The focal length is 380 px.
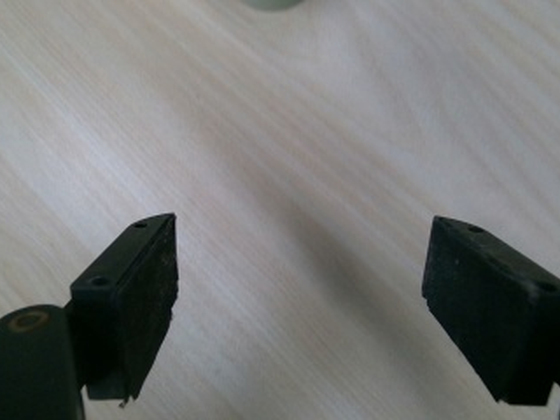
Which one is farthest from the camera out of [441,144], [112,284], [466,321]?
[441,144]

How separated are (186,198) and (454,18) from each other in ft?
0.425

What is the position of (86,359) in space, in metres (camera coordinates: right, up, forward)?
(-0.035, -0.027, 0.067)

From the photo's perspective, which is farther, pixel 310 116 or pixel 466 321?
pixel 310 116

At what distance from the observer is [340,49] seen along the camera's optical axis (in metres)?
0.155

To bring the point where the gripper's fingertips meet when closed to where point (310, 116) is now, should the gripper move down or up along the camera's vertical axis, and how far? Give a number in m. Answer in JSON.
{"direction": "up", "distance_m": 0.045}

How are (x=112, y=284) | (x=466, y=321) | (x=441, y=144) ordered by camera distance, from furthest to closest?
(x=441, y=144) → (x=466, y=321) → (x=112, y=284)

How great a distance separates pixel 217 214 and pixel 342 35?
0.089m

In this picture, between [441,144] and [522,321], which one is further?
[441,144]

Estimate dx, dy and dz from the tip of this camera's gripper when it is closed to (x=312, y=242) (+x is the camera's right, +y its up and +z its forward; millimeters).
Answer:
(9, -7, 46)

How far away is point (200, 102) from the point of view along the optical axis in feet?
0.522

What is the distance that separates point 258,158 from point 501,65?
4.01 inches

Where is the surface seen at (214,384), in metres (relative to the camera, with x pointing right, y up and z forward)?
(-0.029, -0.076, 0.164)

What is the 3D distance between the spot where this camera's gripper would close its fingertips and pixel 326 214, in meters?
0.048

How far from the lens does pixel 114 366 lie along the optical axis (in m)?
0.068

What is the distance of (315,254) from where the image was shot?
6.25 inches

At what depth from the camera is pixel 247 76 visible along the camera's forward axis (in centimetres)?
15.7

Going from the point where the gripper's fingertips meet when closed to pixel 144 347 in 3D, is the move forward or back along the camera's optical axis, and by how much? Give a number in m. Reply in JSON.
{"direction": "back", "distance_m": 0.036}

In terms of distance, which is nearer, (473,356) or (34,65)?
(473,356)

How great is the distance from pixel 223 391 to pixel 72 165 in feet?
0.391

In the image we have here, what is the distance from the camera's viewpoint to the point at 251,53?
15.7 cm

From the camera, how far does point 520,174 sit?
15.2cm

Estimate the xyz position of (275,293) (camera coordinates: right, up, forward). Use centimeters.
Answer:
(-0.2, -3.5, 16.0)

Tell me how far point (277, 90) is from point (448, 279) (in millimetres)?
101

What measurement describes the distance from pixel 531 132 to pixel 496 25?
4.4cm

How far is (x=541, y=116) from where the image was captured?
151 mm

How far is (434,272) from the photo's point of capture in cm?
10.0
